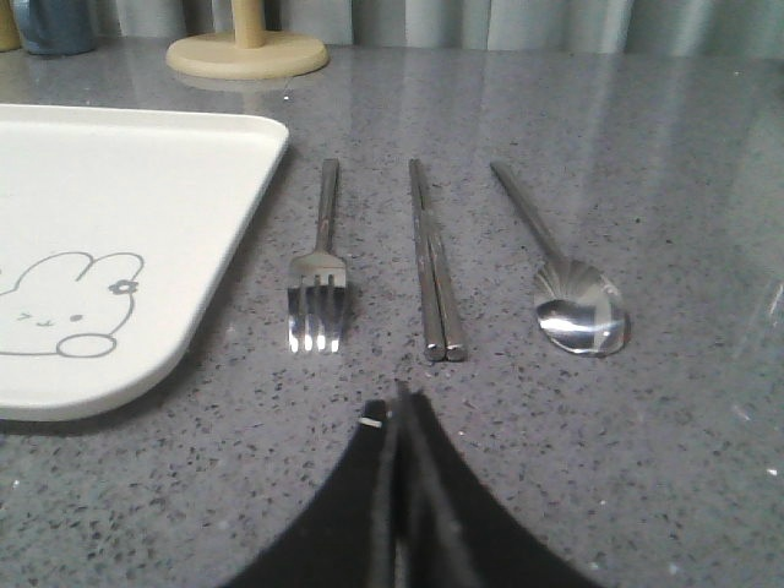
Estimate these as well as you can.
If x increases rightward in the image, is the image x of the spoon at pixel 566,288 minus the image x of the silver fork at pixel 320,262 positive or negative?
(a) positive
(b) negative
(a)
In image pixels, stepping by dx = x of the spoon at pixel 566,288 minus x of the silver fork at pixel 320,262 moves you which way, right or left?
(a) left
(b) right
(b)
